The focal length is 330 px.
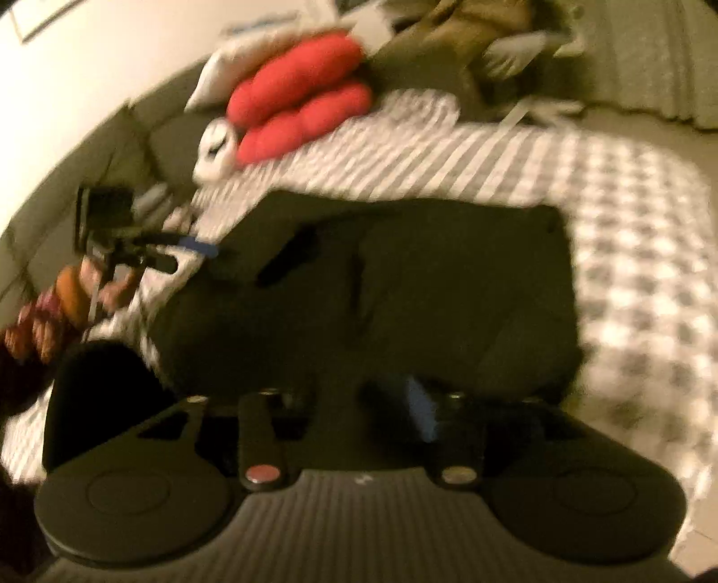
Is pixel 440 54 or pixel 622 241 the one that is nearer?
pixel 622 241

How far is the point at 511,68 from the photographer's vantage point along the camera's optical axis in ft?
2.80

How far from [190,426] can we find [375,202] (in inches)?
11.59

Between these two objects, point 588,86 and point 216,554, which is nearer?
point 216,554

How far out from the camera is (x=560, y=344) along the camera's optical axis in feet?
0.50

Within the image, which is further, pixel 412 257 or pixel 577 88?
pixel 577 88

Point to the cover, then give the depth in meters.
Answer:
[628, 224], 0.186 meters

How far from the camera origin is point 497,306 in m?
0.19

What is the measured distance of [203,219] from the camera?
630 millimetres

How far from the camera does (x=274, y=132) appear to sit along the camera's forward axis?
2.038 ft

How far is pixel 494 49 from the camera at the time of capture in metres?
0.80

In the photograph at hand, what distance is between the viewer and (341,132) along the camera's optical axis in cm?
60.2

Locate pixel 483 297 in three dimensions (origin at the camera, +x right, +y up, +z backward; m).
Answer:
(0.076, 0.000, -0.200)

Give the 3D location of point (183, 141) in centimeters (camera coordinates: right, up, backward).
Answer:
(-50.6, 44.6, -77.5)

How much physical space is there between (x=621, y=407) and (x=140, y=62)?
4.684 ft

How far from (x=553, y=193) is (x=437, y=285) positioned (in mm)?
140

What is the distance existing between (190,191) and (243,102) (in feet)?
1.09

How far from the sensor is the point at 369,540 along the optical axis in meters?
0.04
